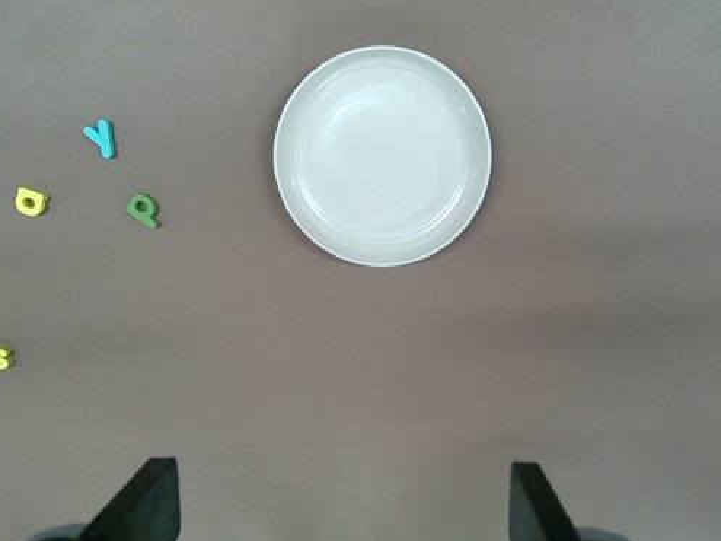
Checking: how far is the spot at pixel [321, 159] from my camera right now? 53.1 centimetres.
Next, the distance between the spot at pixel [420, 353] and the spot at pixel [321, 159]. About 22.3 centimetres.
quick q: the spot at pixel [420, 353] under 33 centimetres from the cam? No
